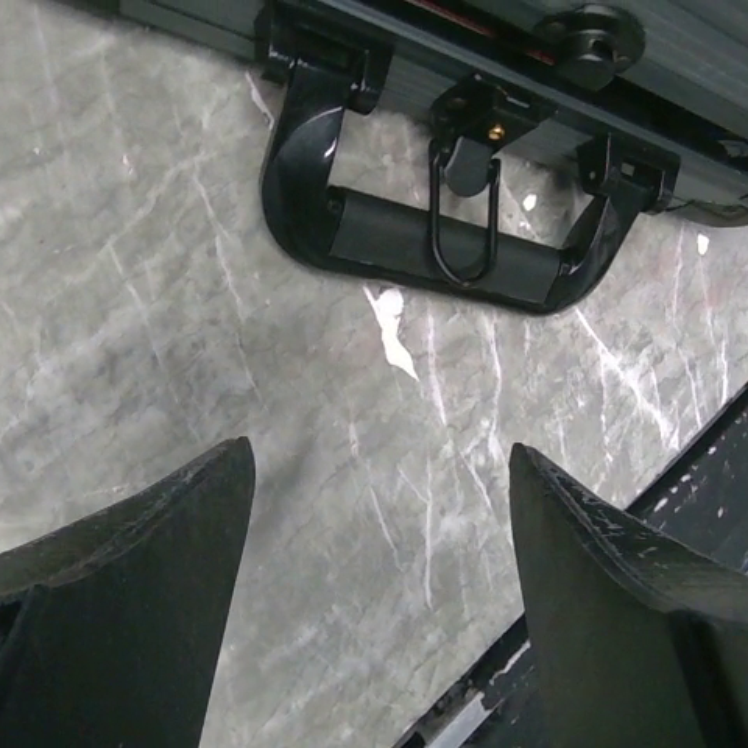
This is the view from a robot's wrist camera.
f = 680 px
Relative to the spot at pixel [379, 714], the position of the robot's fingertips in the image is higher.
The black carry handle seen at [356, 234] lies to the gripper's left.
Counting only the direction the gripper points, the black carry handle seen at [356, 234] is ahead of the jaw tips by 87 millimeters.
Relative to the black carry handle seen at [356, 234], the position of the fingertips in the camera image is lower.
